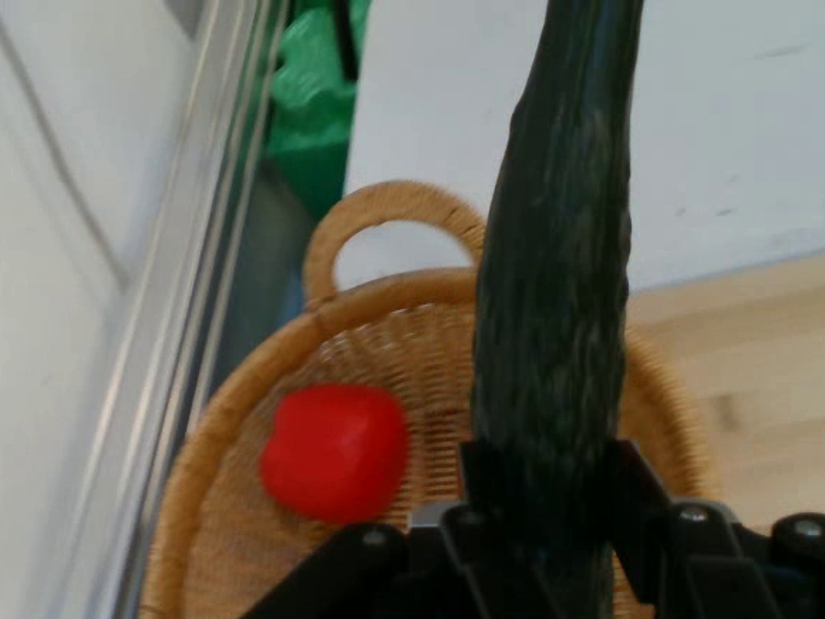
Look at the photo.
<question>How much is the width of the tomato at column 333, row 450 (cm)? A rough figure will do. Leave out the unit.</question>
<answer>7</answer>
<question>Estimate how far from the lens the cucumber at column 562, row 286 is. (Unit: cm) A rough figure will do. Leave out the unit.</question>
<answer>16</answer>
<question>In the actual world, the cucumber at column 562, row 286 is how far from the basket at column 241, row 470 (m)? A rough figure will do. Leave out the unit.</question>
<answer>0.34</answer>
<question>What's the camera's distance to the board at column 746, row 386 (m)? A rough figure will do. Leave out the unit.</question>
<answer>0.44</answer>
